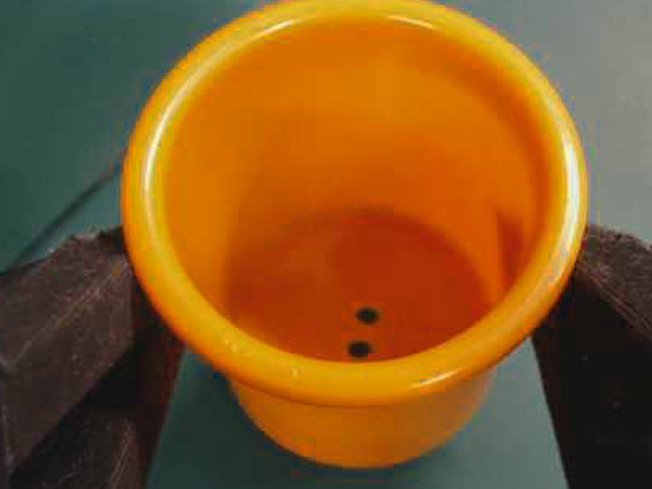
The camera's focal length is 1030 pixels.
What depth would a depth sensor at the camera report for the point at (336, 91), in centimetres? Leave out the unit.
14.3
Depth-wise, which is further back, the cup at (357, 223) or the point at (117, 52)?
point at (117, 52)
Using depth, how far is the point at (165, 146) from the cup at (357, 223), in centimetres? Leave out the unit.
4.6
